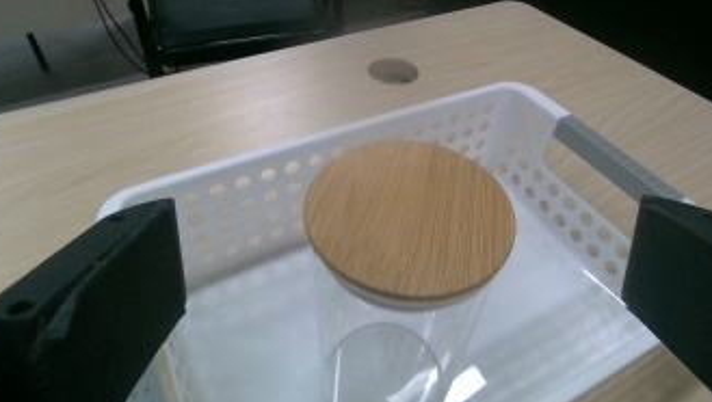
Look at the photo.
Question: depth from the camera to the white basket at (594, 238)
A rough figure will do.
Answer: About 28cm from the camera.

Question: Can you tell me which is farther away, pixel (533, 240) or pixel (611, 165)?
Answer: Pixel (533, 240) is further away.

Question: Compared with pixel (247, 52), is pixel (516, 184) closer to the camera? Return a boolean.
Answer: true

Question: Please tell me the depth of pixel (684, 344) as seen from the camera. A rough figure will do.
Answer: It's 8cm away.

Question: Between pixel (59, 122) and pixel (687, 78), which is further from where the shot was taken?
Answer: Probably pixel (687, 78).

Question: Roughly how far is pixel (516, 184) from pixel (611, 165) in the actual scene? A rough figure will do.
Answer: Looks like 8cm.

